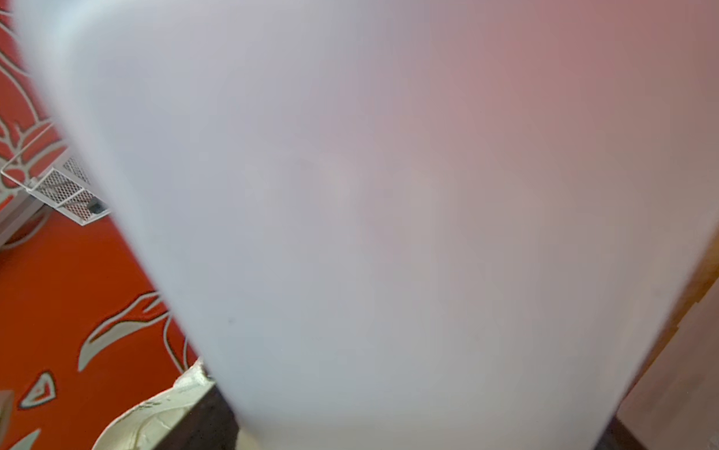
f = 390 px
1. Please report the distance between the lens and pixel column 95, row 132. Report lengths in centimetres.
Depth: 7.0cm.
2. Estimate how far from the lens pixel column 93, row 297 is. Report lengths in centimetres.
Roughly 67.3cm.
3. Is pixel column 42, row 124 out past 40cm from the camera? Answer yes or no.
yes
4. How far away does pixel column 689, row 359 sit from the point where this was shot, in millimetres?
Around 290mm.
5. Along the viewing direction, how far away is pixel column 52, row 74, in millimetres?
The depth is 71mm.
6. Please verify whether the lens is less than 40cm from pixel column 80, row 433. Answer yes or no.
no
